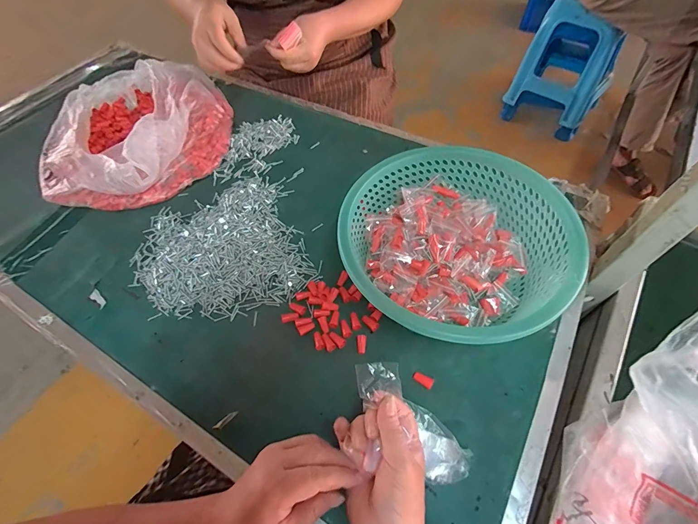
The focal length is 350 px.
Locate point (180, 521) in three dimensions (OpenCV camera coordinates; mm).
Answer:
(-152, 234, 313)

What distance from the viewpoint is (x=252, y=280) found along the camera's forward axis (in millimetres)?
500

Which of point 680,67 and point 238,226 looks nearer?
point 238,226

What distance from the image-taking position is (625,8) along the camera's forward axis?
123.4cm

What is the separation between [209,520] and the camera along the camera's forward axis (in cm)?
30.3

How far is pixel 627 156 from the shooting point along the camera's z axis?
4.630 feet

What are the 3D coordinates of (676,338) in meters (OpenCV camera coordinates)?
(0.283, 0.066, 0.300)

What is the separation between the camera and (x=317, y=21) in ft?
1.98

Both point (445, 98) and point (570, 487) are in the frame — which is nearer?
point (570, 487)

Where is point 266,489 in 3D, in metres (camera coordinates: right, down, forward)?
(-0.067, 0.185, 0.283)

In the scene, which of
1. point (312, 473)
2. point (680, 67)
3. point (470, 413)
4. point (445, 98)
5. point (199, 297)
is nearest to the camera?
point (312, 473)

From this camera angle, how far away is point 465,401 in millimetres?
400

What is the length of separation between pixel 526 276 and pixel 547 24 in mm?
1526

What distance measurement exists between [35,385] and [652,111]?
255.1cm

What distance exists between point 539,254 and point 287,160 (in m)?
0.45

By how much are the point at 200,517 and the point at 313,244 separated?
0.35m

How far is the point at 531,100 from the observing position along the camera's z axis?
5.432 ft

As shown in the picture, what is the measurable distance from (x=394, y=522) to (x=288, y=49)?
2.251 feet

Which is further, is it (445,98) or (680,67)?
(445,98)

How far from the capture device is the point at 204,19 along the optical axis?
577mm

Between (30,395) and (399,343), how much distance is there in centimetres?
158.5

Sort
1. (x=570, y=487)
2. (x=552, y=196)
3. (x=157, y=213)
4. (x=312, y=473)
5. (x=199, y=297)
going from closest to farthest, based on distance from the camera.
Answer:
(x=312, y=473) → (x=570, y=487) → (x=552, y=196) → (x=199, y=297) → (x=157, y=213)

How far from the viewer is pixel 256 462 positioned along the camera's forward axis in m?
0.32
